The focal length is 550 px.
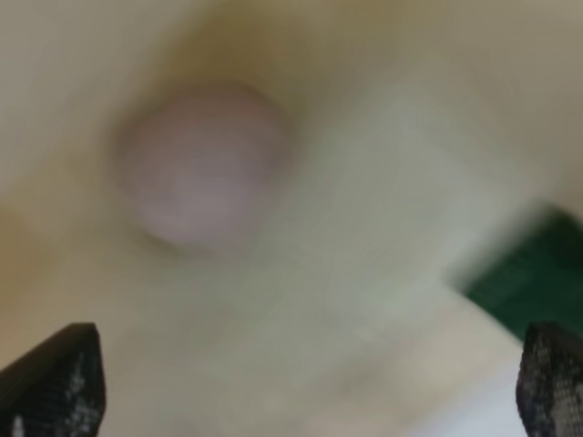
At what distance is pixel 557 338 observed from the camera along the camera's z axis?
4.19 inches

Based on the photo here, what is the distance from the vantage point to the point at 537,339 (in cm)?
11.2

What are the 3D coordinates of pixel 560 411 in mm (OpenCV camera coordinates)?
(51, 36, 104)

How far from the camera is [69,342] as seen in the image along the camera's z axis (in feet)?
0.342

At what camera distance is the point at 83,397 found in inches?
4.27

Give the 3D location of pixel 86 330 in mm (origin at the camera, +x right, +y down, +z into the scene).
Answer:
(-41, 22, 111)

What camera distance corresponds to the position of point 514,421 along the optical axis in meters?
0.206

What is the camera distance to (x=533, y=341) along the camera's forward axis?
0.373 ft

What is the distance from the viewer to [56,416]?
0.320 ft

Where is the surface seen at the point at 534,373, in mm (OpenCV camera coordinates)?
(50, 31, 113)

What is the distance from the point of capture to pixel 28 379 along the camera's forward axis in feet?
0.297

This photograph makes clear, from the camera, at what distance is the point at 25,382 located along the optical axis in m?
0.090
